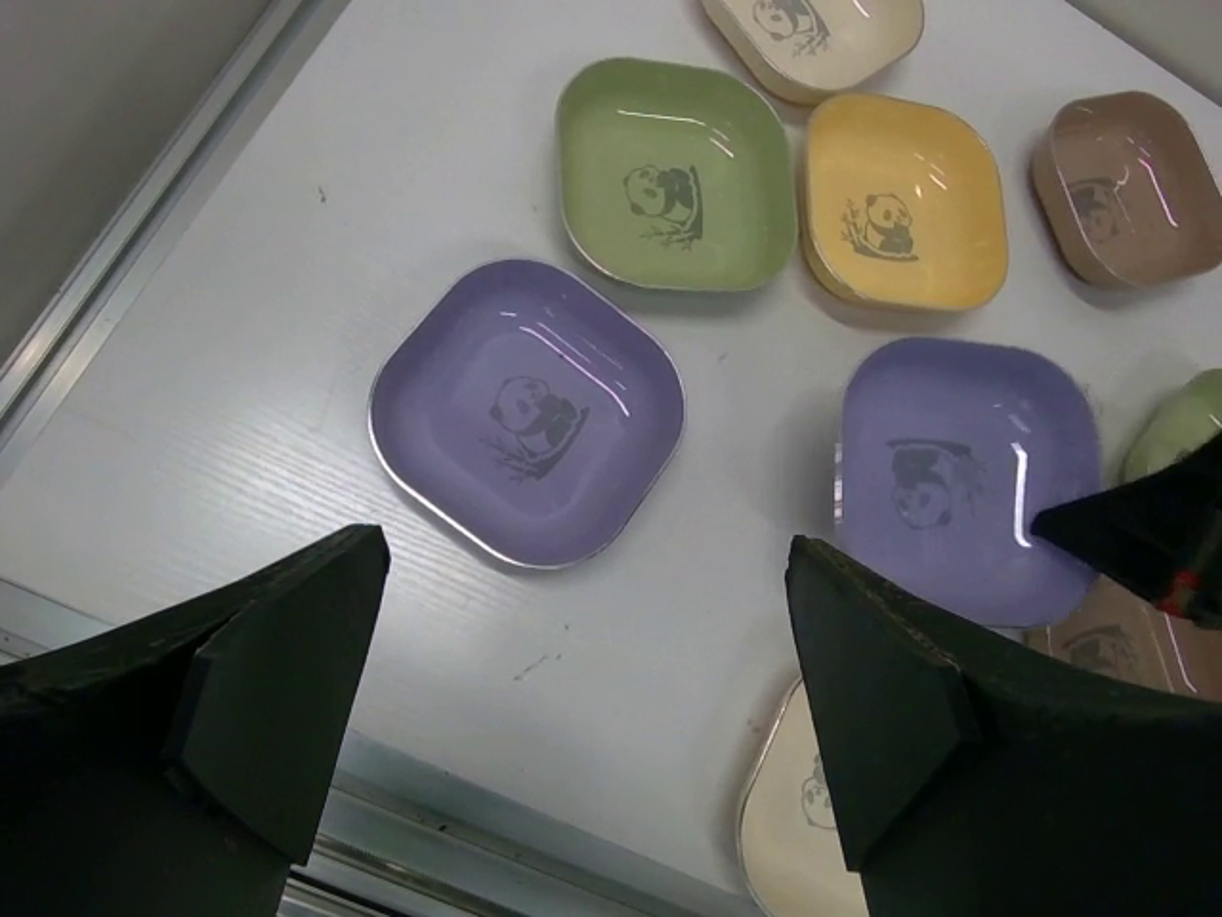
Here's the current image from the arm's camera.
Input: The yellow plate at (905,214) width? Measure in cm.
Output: 12.9 centimetres
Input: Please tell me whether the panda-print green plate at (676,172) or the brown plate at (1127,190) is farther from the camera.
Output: the brown plate
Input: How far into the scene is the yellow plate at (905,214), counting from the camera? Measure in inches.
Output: 19.7 inches
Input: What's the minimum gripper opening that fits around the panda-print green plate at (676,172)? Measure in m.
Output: 0.138 metres
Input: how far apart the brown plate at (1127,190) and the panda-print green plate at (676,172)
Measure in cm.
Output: 36.2 centimetres
